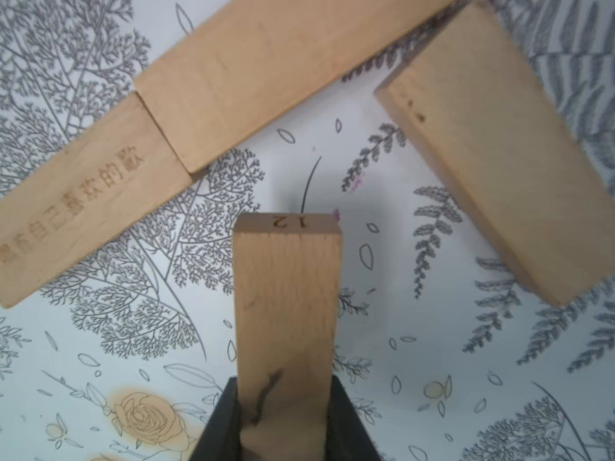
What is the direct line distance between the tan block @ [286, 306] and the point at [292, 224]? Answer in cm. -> About 1.8 centimeters
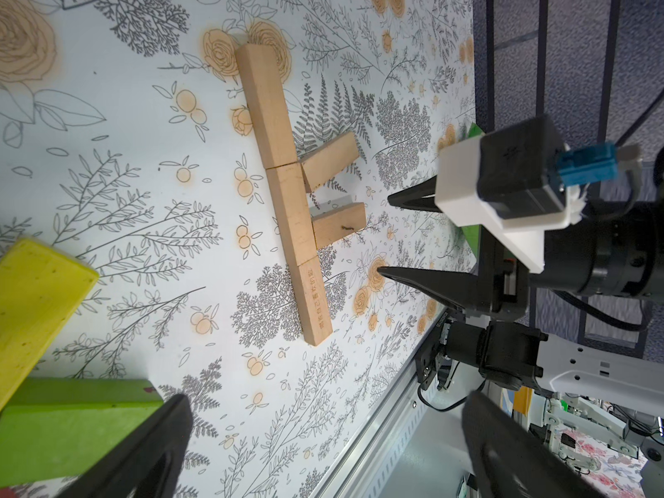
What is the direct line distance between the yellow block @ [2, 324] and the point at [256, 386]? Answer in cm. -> About 15.9 centimeters
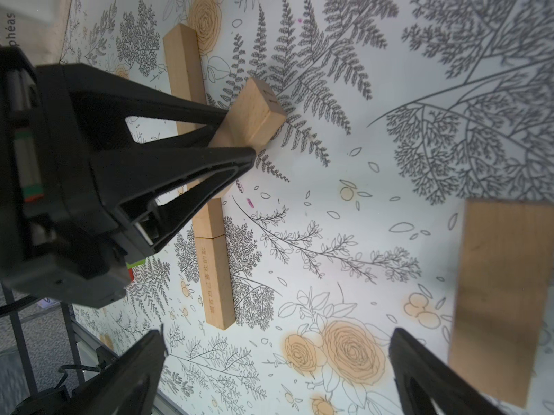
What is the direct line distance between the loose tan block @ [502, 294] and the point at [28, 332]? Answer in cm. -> About 82.9 centimeters
